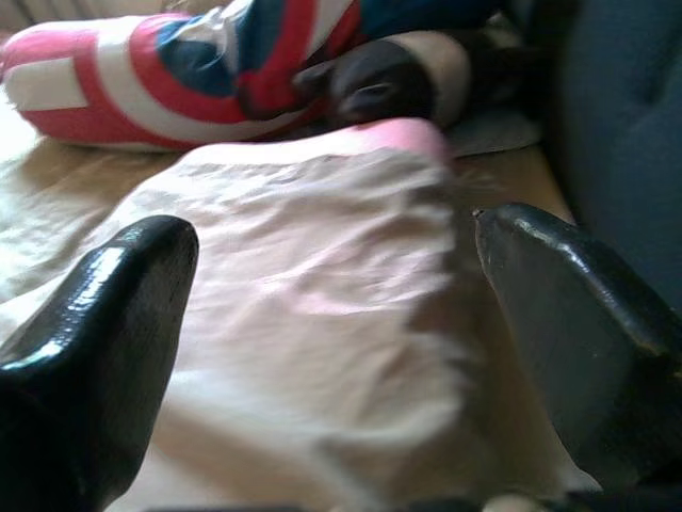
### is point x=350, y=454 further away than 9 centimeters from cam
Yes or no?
Yes.

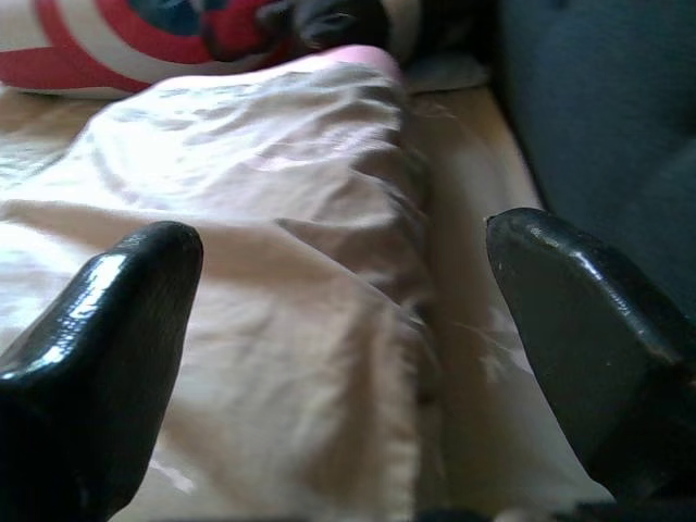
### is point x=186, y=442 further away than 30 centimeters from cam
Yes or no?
No.

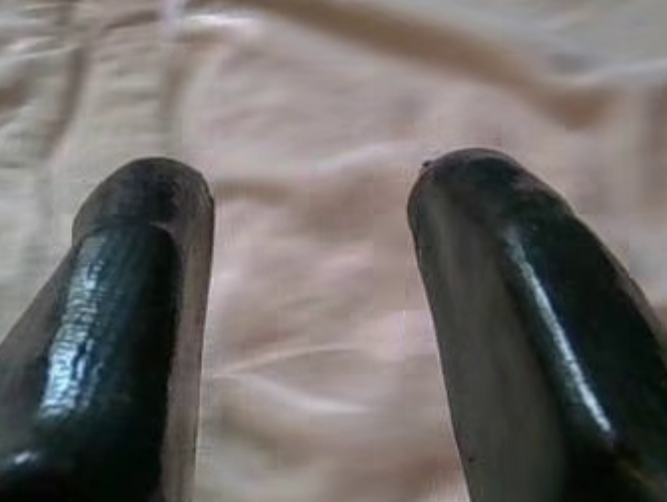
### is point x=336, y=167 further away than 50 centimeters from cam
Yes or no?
No.

